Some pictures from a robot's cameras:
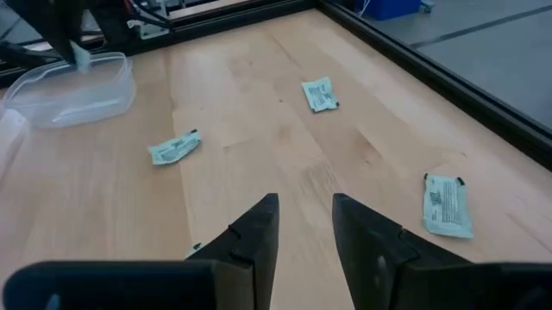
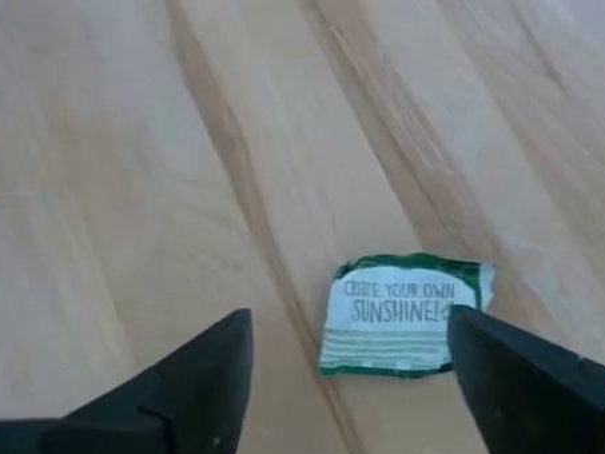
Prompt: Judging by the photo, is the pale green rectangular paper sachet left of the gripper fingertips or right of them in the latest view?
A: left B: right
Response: B

